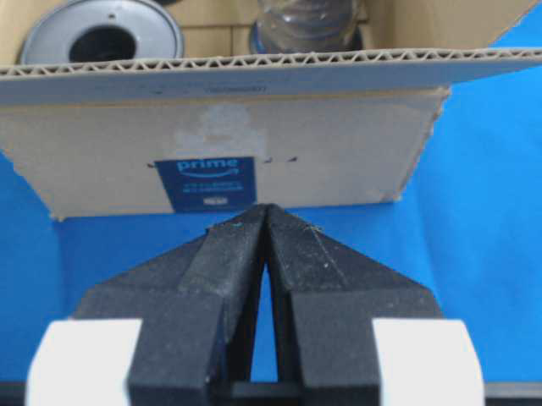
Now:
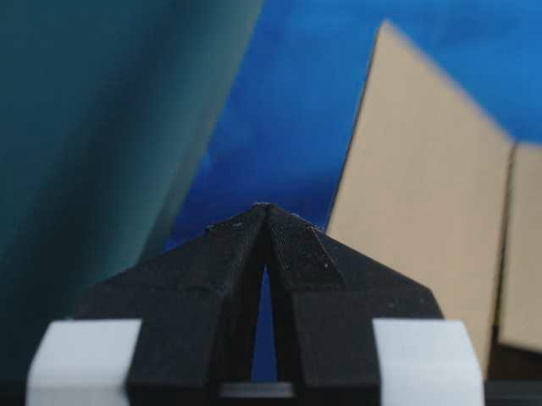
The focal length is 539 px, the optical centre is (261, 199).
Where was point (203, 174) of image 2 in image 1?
out of view
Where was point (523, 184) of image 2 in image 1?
out of view
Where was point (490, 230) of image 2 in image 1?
out of view
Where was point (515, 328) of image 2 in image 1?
out of view
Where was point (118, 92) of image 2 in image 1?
out of view
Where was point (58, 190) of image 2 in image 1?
out of view
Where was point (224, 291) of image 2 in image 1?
on the gripper
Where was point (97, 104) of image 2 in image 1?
out of view
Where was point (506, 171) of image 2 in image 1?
out of view
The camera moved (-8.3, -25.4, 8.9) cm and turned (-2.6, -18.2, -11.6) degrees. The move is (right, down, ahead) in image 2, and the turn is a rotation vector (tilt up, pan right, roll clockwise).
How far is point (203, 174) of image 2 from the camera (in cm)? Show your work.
Same point in image 1: out of view, so can't triangulate
Depth by eye: about 41.5 cm
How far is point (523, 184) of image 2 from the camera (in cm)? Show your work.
Same point in image 1: out of view, so can't triangulate
Depth by eye: about 27.1 cm
